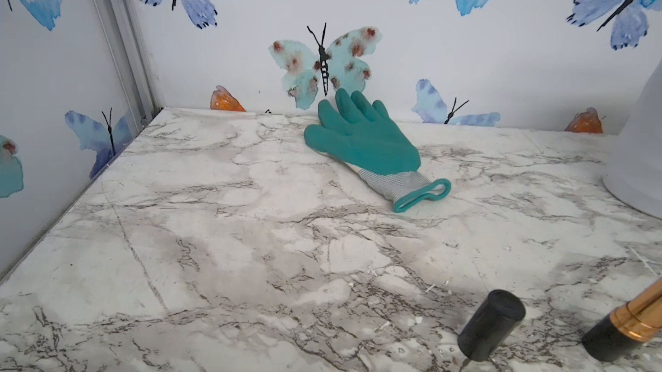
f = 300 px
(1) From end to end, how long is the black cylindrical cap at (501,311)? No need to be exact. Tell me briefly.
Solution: Approximately 47mm.
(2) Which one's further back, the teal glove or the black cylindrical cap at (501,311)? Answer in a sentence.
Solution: My answer is the teal glove.
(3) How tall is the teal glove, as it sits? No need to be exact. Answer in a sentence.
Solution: Its top is 22mm up.
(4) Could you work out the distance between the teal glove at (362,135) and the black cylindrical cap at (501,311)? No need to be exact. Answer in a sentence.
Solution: My estimate is 248mm.
